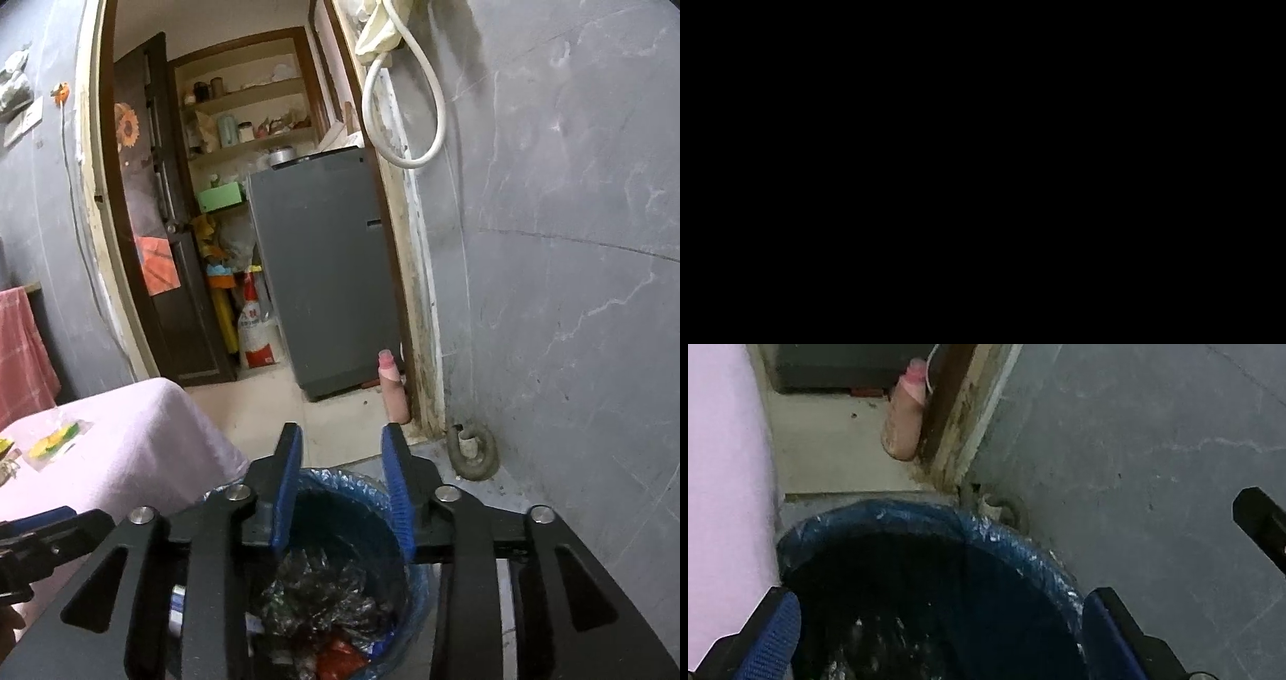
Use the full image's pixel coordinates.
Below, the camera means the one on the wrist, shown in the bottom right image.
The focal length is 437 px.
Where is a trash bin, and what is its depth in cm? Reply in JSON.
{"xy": [1049, 568], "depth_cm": 34.1}
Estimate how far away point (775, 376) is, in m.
1.052
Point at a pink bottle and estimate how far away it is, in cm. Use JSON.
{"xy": [904, 412], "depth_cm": 96.9}
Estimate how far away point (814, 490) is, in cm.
87.3
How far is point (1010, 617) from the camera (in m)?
0.363
